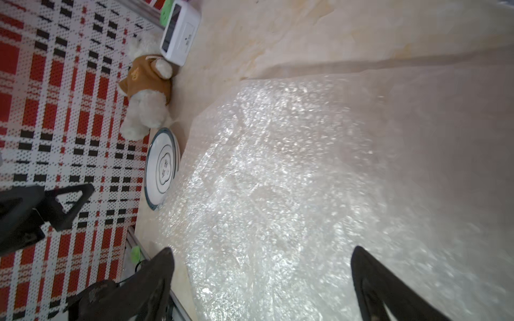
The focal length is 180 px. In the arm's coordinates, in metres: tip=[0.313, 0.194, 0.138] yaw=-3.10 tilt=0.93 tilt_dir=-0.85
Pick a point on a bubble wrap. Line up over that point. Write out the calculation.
Bubble wrap: at (324, 164)
Spot straight below the gripper: (334, 231)
Gap right in the image ≈ -0.005 m
Gap up in the image ≈ 0.065 m
Image right, in the arm's axes = (cos(yaw), sin(yaw)) = (cos(-3.10), sin(-3.10)) = (-0.999, -0.042)
Image up, in the arm's axes = (-sin(yaw), cos(yaw)) = (0.042, -0.999)
Move = gap right * image right + gap up * image up = -0.005 * (-0.999, -0.042) + 0.065 * (0.042, -0.999) = (0.008, -0.065) m
Goal = tip + move = (0.313, 0.194) + (0.008, -0.065) = (0.321, 0.129) m
Distance to move = sqrt(0.008^2 + (-0.065)^2) = 0.065 m
Lined up before moving (within 0.02 m)? 0.065 >= 0.02, so no
